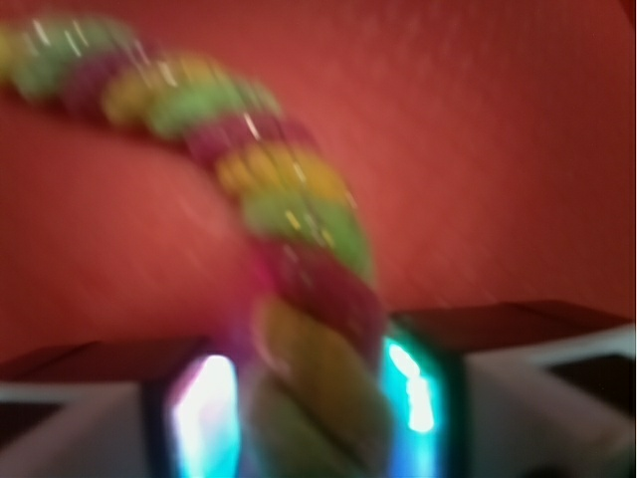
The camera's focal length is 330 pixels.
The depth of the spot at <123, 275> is 7 cm.
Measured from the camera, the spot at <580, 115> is 9 cm away.
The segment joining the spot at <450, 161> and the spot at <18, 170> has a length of 10 cm.
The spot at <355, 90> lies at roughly 8 cm from the camera.
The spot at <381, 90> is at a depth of 8 cm.
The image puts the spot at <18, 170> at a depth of 7 cm.
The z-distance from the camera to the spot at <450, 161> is 8 cm.
